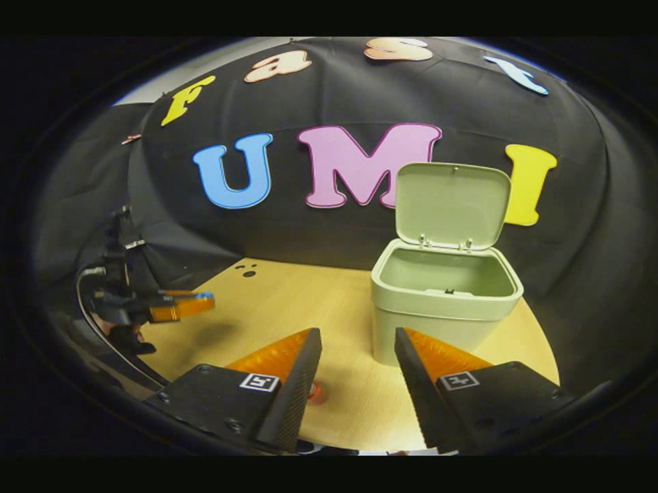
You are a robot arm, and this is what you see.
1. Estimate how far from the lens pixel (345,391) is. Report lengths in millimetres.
Approx. 323 millimetres.
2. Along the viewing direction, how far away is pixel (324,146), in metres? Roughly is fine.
Approx. 0.51 metres.
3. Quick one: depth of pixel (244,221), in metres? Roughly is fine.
Approx. 0.76 metres.
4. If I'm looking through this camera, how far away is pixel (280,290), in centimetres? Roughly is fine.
Approx. 74 centimetres.
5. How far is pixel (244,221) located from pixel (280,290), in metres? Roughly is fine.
Approx. 0.32 metres.
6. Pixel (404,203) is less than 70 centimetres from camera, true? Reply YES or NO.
YES.
